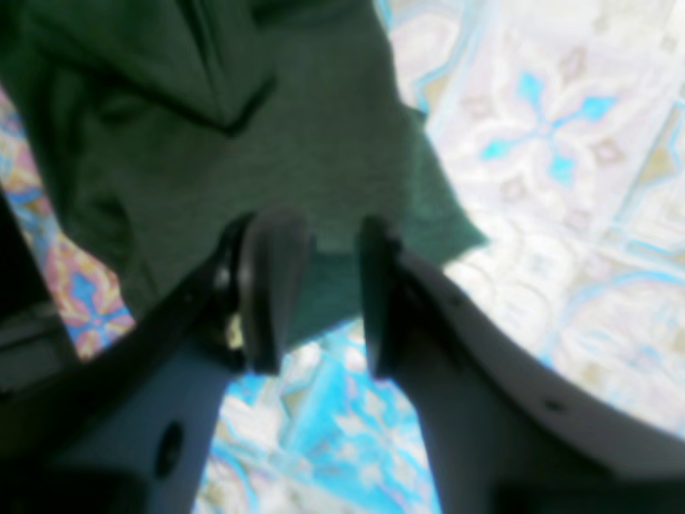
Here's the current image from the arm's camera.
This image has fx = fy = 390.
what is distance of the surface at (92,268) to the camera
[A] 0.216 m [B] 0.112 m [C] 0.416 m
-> A
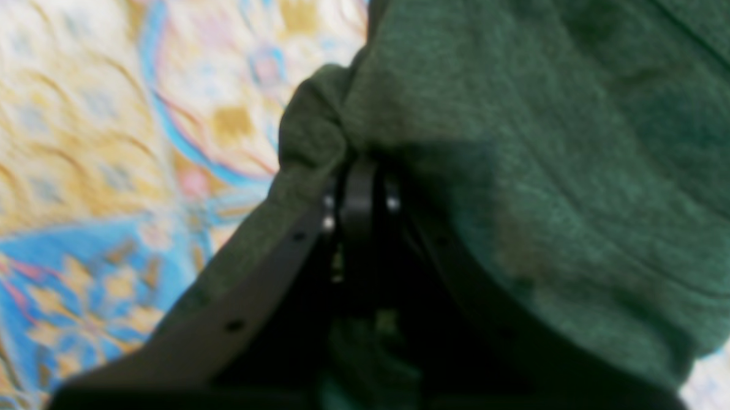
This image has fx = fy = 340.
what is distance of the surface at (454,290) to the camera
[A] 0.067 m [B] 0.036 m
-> A
